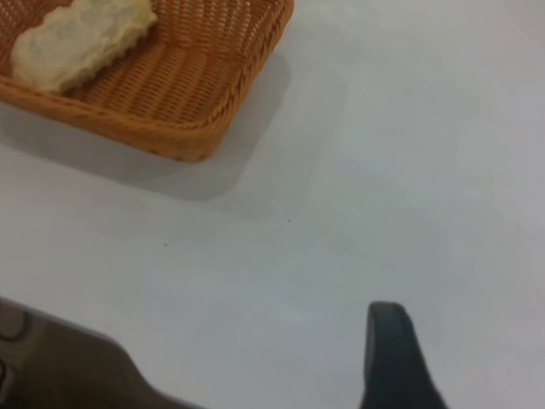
The spot at 391,375 and the bread located at 81,36 are 18.6 inches apart.
Looking at the spot at 110,67 and the spot at 53,280, the camera sits closer to the spot at 53,280.
The estimated distance from the spot at 110,67 to the spot at 53,280 is 8.6 inches.
Between the spot at 391,375 and the bread located at 81,36, the one lying at greater depth is the bread located at 81,36.
